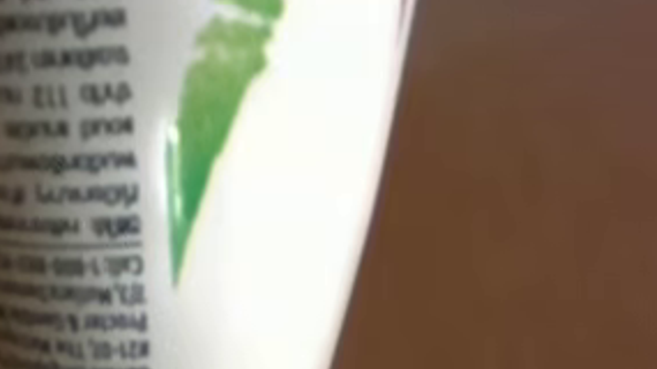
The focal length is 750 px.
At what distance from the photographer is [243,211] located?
0.054 m

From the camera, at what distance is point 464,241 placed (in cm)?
34.8

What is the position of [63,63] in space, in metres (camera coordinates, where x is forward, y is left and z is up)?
(0.046, 0.017, 0.008)

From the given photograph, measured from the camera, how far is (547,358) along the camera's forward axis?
0.387 metres

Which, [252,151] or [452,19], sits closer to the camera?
[252,151]

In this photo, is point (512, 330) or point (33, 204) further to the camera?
point (512, 330)

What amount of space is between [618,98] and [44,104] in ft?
0.874

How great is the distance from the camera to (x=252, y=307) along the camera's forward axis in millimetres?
56

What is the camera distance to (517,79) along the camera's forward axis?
0.290 metres

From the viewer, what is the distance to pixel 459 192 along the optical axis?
13.02 inches

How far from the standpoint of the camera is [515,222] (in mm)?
334

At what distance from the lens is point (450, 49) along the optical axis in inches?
11.31

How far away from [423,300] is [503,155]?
0.325ft

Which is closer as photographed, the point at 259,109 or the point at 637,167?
the point at 259,109

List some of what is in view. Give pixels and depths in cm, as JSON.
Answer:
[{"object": "white tube", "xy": [134, 204], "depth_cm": 5.0}]

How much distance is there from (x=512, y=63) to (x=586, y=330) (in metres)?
0.147

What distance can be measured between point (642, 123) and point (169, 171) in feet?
0.881

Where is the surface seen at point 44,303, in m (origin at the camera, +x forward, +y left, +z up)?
(0.051, 0.020, -0.008)
